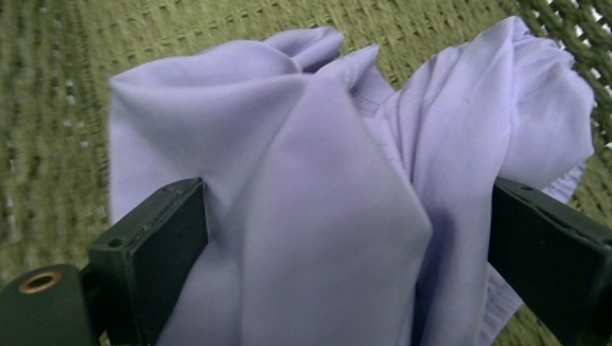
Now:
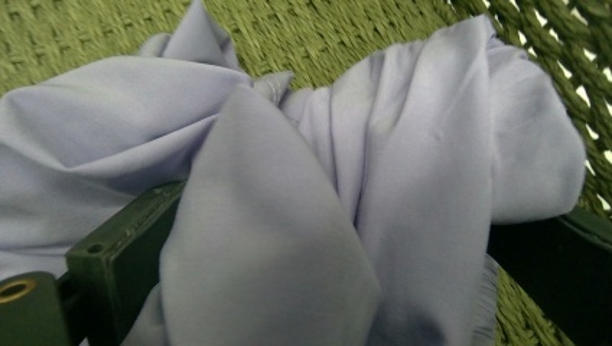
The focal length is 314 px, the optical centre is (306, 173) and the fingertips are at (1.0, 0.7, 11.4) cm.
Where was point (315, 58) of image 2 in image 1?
[393, 45]
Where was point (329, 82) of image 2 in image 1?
[404, 66]
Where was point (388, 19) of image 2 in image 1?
[458, 13]
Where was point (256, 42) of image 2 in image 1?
[345, 31]
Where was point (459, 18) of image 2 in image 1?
[522, 12]
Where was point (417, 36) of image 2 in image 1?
[482, 28]
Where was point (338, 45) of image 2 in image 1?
[413, 35]
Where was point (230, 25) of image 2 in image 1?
[324, 17]
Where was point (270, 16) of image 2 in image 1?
[357, 10]
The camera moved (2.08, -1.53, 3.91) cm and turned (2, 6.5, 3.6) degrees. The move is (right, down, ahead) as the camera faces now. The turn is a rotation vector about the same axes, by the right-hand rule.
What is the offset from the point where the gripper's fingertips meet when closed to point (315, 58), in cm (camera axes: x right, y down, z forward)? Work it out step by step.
Match in image 1: (393, 45)
Lens distortion: small
Without the rotation = (393, 45) rotated by (-2, -6.5, -3.6) degrees = (347, 56)
Shift in x = 347 − 315 = 32 px
Pixels from centre = 347 − 306 = 41 px
Depth = (focal length × move right − pixels from centre × move ahead) / shift = (314 × 2.08 − 41 × 3.91) / 32 = (653.12 − 160.31) / 32 = 492.81 / 32 = 15.4 cm
Right of the camera = (x − centre x) × depth / focal length = (315 − 306) × 15.4 / 314 = 0.4 cm
Down from the camera = (y − centre y) × depth / focal length = (58 − 173) × 15.4 / 314 = -5.6 cm
From the fingertips = (right, down, depth) − fingertips = (0.4, -5.6, 15.4) − (1.0, 0.7, 11.4) = (-0.6, -6.3, 4.0) cm
If I closed now, would that point be between the fingertips? no
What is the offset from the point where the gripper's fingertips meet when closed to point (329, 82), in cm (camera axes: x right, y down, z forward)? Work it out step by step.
Match in image 1: (404, 66)
Lens distortion: small
Without the rotation = (404, 66) rotated by (-2, -6.5, -3.6) degrees = (359, 76)
Shift in x = 359 − 329 = 30 px
Pixels from centre = 359 − 306 = 53 px
Depth = (focal length × move right − pixels from centre × move ahead) / shift = (314 × 2.08 − 53 × 3.91) / 30 = (653.12 − 207.23) / 30 = 445.89 / 30 = 14.9 cm
Right of the camera = (x − centre x) × depth / focal length = (329 − 306) × 14.9 / 314 = 1.1 cm
Down from the camera = (y − centre y) × depth / focal length = (82 − 173) × 14.9 / 314 = -4.3 cm
From the fingertips = (right, down, depth) − fingertips = (1.1, -4.3, 14.9) − (1.0, 0.7, 11.4) = (0.1, -5.0, 3.5) cm
If I closed now, would that point be between the fingertips? no
